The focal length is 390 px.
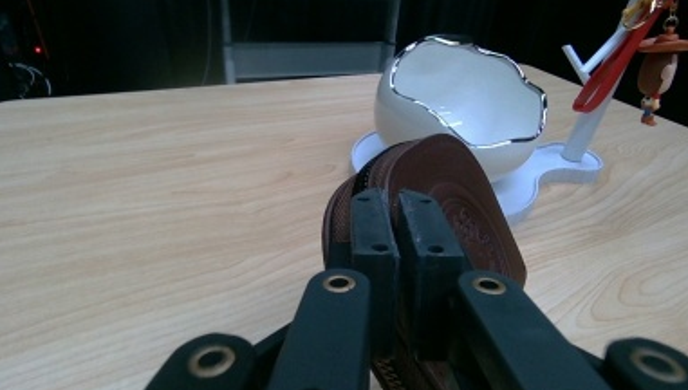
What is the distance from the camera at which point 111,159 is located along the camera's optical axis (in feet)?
1.14

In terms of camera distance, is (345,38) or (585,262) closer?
(585,262)

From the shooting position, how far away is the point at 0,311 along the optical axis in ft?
0.70

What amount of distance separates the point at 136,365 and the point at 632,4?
423 millimetres

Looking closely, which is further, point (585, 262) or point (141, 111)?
point (141, 111)

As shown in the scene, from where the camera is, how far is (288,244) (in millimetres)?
277

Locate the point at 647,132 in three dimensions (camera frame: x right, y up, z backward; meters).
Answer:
(0.399, 0.082, -0.504)

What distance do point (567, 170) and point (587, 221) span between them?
0.06 m

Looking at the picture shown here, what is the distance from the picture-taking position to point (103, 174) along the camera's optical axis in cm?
32.8

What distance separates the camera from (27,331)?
206mm

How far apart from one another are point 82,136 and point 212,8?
4.480 feet

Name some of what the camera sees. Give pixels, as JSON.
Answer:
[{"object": "pouch", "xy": [448, 192]}]

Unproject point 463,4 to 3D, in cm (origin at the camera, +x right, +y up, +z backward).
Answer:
(56.9, 91.0, -186.5)

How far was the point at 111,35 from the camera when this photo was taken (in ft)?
4.86

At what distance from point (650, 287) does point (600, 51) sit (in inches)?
7.44

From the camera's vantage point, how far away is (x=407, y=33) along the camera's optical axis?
188.6 cm

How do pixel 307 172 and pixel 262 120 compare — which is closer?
pixel 307 172

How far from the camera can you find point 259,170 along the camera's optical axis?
353 millimetres
